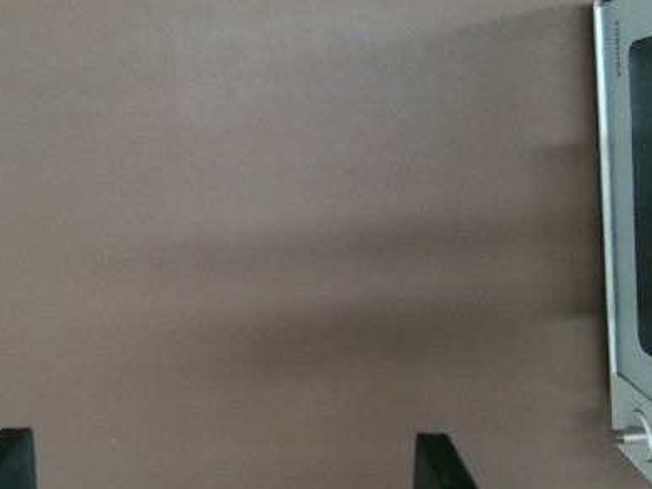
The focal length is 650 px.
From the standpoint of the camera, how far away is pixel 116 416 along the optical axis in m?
0.576

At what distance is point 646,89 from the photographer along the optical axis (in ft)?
1.454

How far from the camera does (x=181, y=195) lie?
543 millimetres

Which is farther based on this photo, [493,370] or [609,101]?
[493,370]

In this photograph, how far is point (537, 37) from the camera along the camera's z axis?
1.733ft

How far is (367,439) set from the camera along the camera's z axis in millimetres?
585

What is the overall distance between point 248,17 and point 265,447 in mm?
375

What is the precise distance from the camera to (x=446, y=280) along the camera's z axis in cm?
56.1

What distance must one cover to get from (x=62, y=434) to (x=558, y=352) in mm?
445

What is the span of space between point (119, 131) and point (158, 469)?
1.004ft

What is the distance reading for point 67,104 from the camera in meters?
0.527

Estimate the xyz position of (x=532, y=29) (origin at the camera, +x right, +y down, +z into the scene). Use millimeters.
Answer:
(166, -175, 527)

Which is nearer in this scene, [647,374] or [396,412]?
[647,374]

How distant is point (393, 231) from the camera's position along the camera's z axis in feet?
1.814

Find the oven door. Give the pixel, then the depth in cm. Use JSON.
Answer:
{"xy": [649, 226], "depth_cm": 46.0}

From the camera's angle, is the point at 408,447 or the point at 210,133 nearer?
the point at 210,133

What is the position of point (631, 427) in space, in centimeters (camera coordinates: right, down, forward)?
(22.5, 13.5, 50.1)

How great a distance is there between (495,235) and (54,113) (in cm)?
38.7
